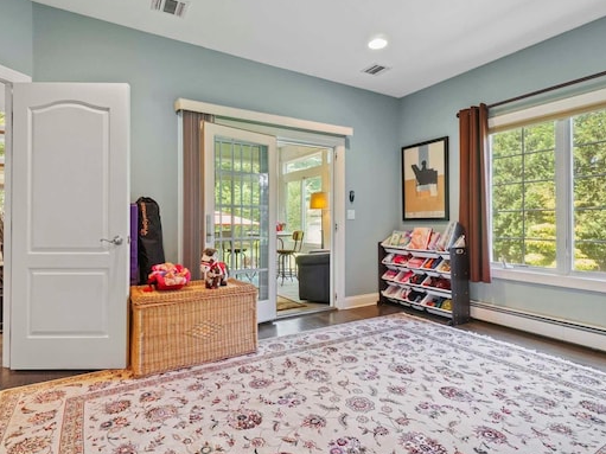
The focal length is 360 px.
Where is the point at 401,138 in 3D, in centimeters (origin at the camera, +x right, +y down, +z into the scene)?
(136, -124, 492)

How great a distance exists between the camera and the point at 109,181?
102 inches

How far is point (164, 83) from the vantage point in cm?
329

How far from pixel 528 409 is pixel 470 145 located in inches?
107

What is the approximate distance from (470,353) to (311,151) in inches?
217

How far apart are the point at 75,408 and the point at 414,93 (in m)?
4.81

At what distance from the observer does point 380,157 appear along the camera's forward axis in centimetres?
482

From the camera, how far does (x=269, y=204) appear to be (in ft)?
12.7

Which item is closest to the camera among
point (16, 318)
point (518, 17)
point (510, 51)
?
point (16, 318)

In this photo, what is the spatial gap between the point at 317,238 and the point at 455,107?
4293 mm

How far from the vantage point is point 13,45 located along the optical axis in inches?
103

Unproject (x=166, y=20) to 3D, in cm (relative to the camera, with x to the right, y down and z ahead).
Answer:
(-118, -178, 300)

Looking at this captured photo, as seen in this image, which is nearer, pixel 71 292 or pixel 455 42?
pixel 71 292

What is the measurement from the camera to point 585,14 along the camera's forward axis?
2943 mm

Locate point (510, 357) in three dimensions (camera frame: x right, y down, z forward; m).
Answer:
(1.63, 1.02, 2.85)

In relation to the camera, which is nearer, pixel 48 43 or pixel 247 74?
pixel 48 43

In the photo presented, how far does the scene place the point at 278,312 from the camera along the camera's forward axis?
13.9 ft

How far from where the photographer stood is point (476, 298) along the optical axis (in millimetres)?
4031

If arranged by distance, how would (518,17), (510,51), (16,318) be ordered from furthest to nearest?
1. (510,51)
2. (518,17)
3. (16,318)

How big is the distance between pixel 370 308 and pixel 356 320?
614mm

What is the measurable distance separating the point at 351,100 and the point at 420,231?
1885mm

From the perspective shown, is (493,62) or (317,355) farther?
(493,62)

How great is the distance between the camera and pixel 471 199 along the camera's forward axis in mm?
3868
